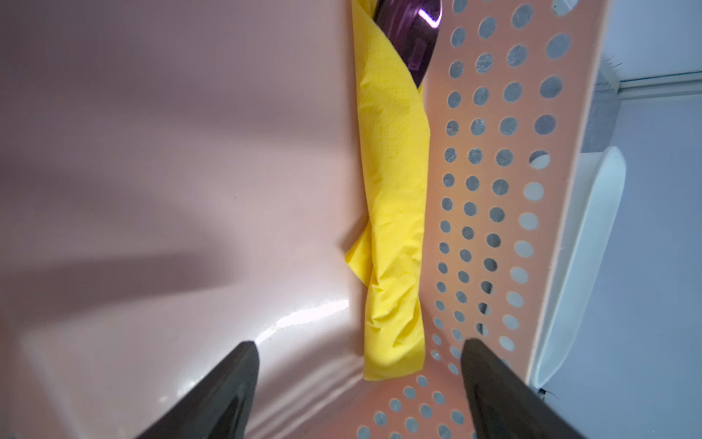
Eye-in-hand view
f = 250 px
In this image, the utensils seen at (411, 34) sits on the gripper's right.
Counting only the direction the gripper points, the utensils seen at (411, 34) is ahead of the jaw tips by 7.7 cm.
